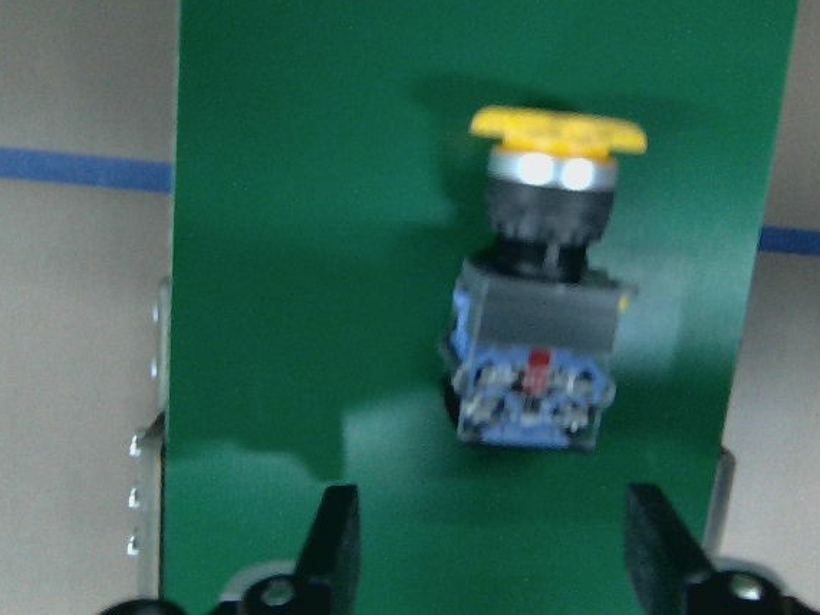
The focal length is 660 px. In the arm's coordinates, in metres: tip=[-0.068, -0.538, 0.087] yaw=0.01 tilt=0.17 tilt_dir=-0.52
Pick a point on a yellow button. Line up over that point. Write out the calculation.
Yellow button: at (543, 302)
Where the gripper would land: (482, 475)
Offset right in the image ≈ 0.008 m
Offset up in the image ≈ 0.054 m
Image right, in the arm's axes = (cos(yaw), sin(yaw)) = (cos(0.01), sin(0.01)) = (1.000, 0.010)
Image up, in the arm's axes = (-sin(yaw), cos(yaw)) = (-0.010, 1.000)
Move = offset right * image right + offset up * image up = 0.008 * (1.000, 0.010) + 0.054 * (-0.010, 1.000) = (0.007, 0.054) m
New position = tip + move = (-0.068, -0.538) + (0.007, 0.054) = (-0.061, -0.484) m
Length of the move = sqrt(0.007^2 + 0.054^2) = 0.054 m
Lined up to begin with (within 0.02 m)? 0.054 >= 0.02, so no
